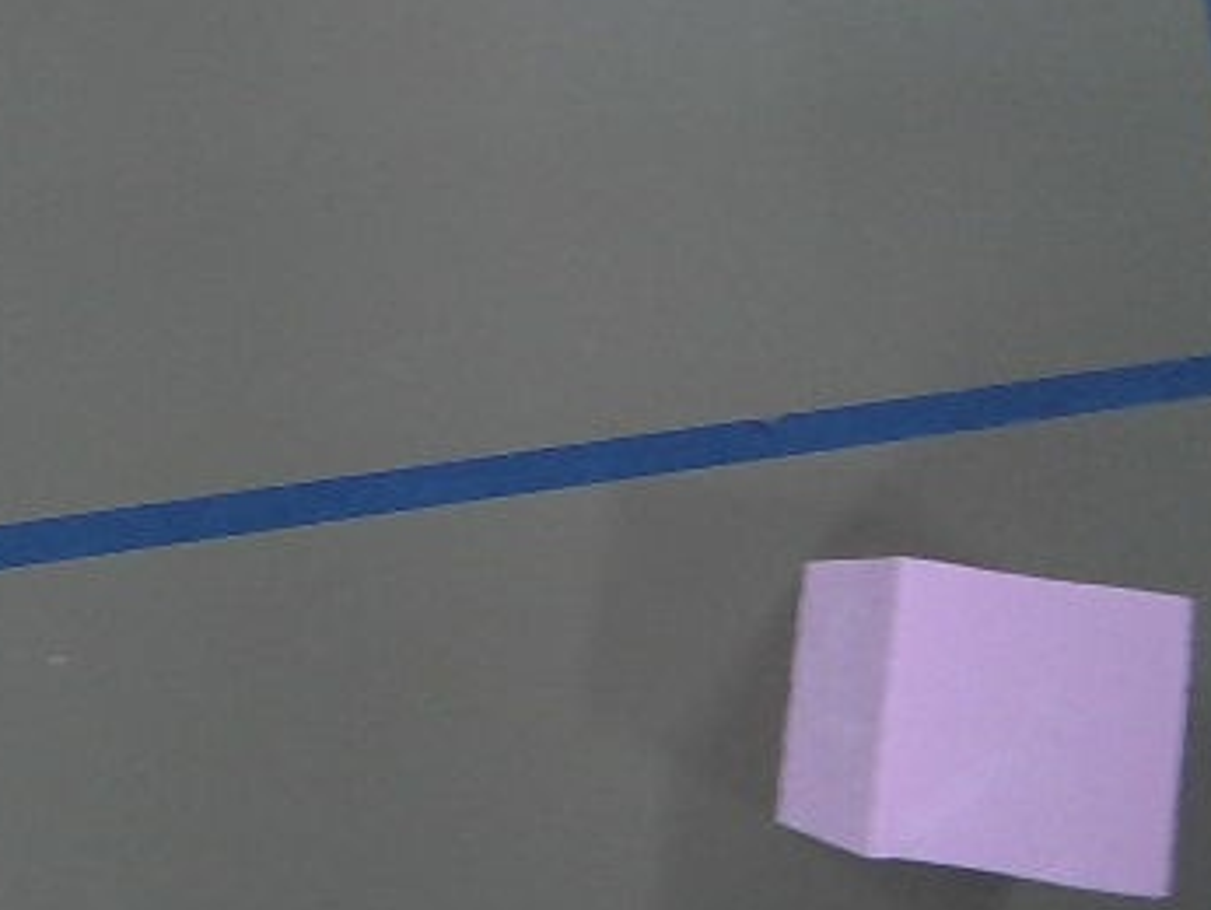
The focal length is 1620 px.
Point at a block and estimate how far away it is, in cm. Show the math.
Position in the image: (992, 719)
Edge pixels: (791, 694), (1179, 748)
Apparent size = √((1179 - 791)² + (748 - 694)²) = 392 px
Actual size ≈ 7.9 cm
Depth = focal length × actual size / apparent size = 1620 × 7.9 / 392 = 32.6 cm
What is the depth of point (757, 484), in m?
0.374
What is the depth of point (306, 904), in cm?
35.5
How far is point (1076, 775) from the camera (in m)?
0.305
